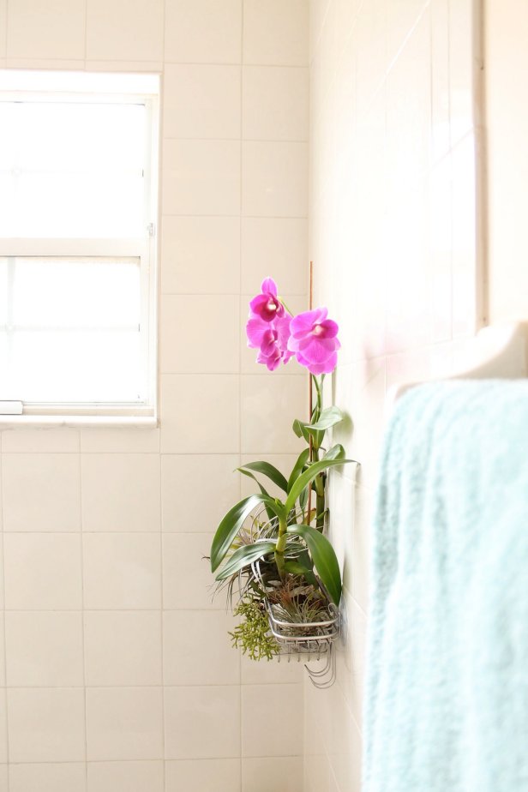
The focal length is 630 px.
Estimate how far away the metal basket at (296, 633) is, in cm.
122.6
